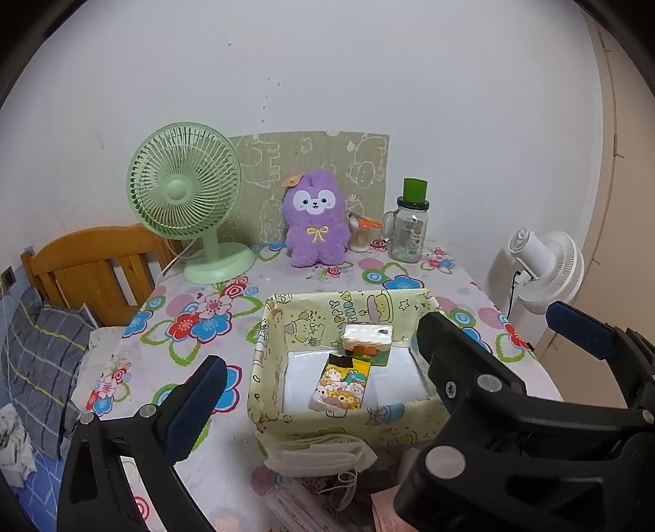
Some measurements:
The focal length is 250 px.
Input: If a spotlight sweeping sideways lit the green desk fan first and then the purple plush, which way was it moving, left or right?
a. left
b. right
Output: b. right
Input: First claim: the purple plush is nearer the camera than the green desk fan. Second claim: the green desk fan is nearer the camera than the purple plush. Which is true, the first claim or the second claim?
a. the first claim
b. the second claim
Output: b. the second claim
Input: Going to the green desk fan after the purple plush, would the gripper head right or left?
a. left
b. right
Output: a. left
